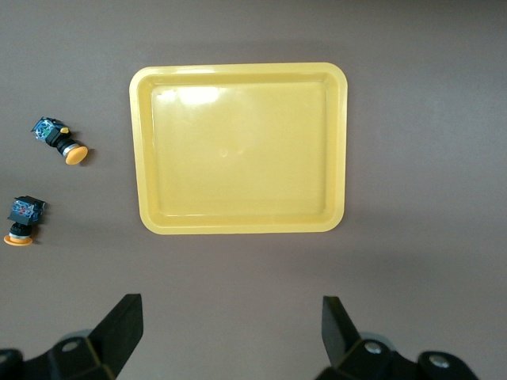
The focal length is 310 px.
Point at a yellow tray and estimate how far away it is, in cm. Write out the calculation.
Pixel: (238, 142)
Opposite edges: (134, 150), (345, 147)
Apparent size = sqrt((345 - 134)^2 + (150 - 147)^2) = 211 px
Real size: about 33.5 cm
Depth = focal length * real size / apparent size = 310 * 33.5 / 211 = 49.2 cm
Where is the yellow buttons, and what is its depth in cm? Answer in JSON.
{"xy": [22, 218], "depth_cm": 50.5}
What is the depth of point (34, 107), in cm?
50.3
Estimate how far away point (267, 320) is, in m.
0.561
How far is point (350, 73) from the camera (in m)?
0.484
